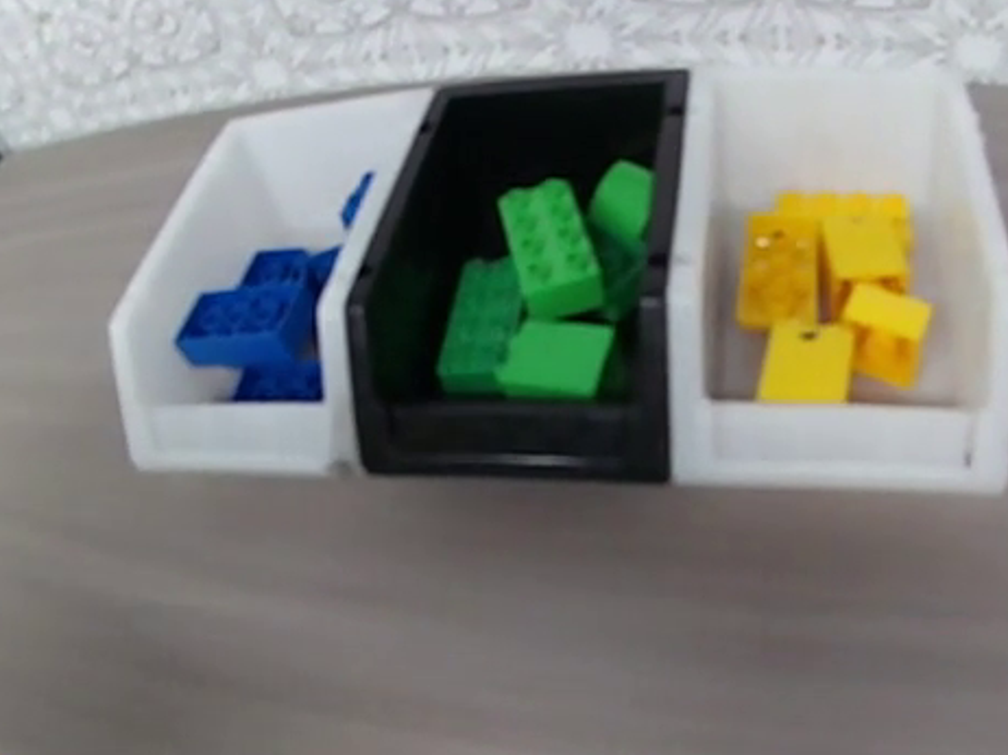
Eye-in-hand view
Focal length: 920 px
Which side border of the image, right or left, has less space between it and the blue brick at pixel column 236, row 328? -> left
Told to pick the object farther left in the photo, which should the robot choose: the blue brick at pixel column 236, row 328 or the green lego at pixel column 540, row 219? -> the blue brick
